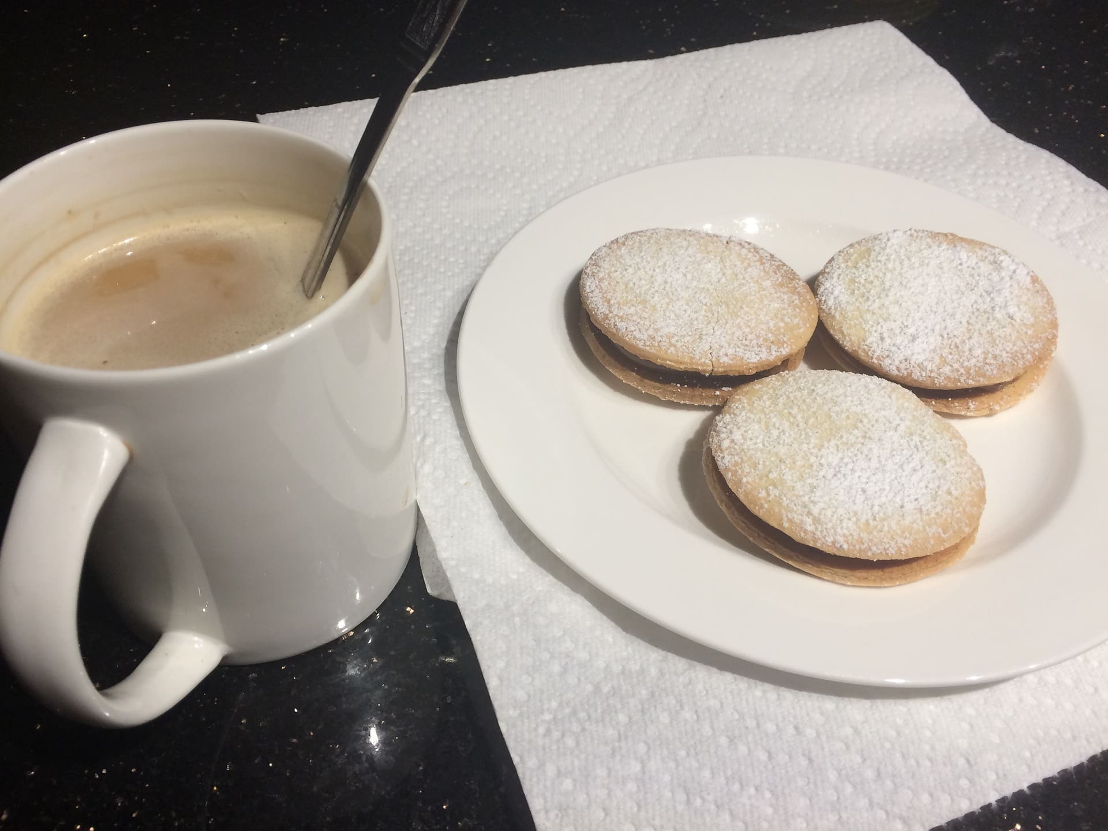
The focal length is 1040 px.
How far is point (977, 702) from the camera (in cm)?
21.9
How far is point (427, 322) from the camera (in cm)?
29.0
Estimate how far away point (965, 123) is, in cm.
35.8
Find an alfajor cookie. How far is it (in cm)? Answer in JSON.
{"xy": [845, 476], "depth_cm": 24.3}
